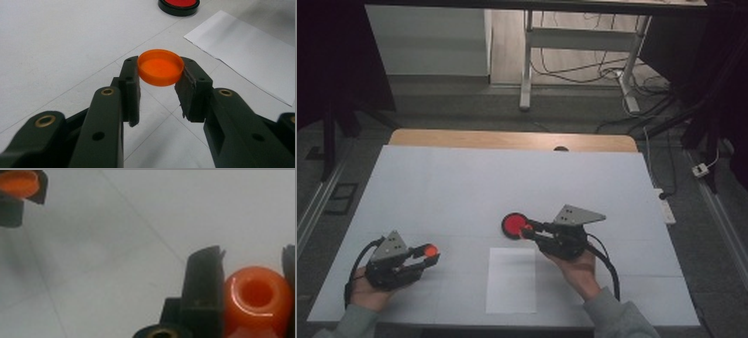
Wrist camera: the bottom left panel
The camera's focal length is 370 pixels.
What's the depth to the orange stamp located at (x=257, y=325), in m? ~0.085 m
what depth is the point at (x=257, y=177) at
Give it in m. ~0.342 m
Which has the larger depth value, the point at (x=81, y=314) or the point at (x=150, y=229)? The point at (x=150, y=229)
